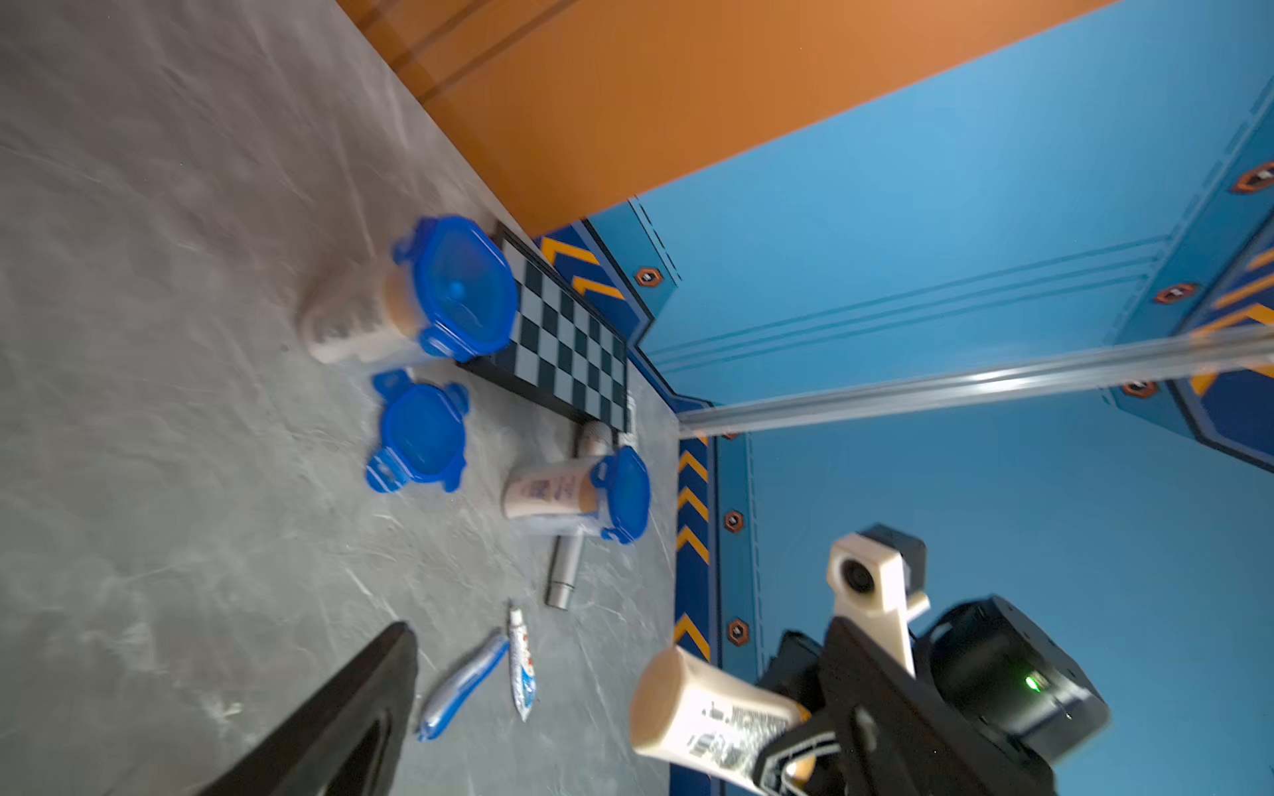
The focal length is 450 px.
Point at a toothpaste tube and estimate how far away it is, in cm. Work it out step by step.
Location: (519, 648)
Edge pixels: (515, 608), (526, 718)
Span in pixels = sqrt((526 - 515)^2 + (718 - 608)^2) = 111 px
Real span ≈ 10.9 cm
Distance from the camera = focal length * real span / span in pixels = 450 * 10.9 / 111 = 44.2 cm
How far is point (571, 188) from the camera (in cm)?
56.1
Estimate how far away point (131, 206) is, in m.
0.26
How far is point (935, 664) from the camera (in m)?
0.28
